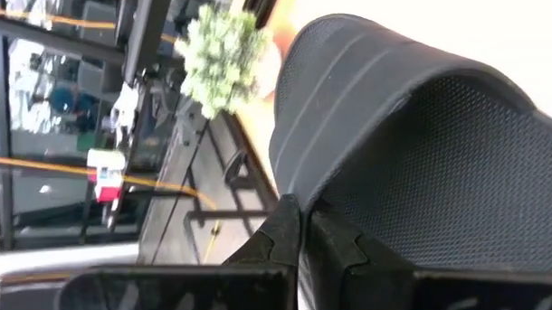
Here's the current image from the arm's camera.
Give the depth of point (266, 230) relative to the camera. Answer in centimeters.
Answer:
That's 7 cm.
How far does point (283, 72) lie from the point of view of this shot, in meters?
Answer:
It's 0.15 m away.
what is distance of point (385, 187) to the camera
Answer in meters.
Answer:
Point (385, 187) sits about 0.14 m away.
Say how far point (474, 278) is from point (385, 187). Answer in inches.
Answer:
Somewhere around 4 in.
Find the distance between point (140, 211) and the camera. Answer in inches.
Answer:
I'd say 171 in.
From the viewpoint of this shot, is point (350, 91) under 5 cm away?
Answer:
Nope.
